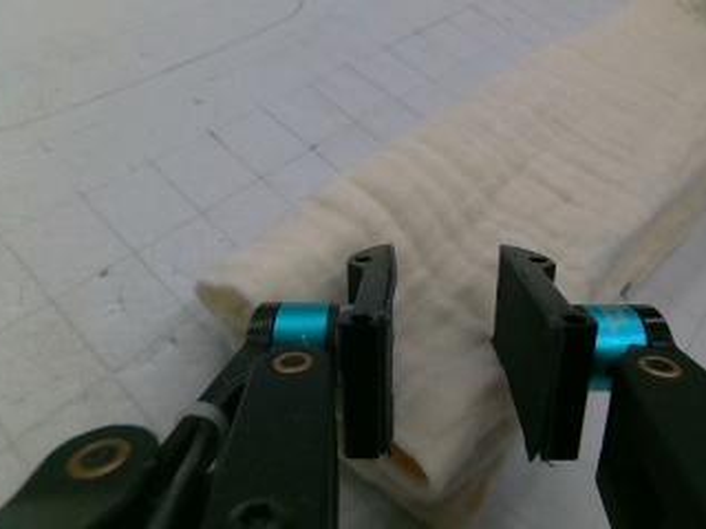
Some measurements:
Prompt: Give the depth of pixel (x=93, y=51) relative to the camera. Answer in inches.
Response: 6.6in.

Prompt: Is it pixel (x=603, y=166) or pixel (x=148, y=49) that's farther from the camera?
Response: Pixel (x=148, y=49).

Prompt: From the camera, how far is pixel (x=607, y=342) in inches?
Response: 2.8in.

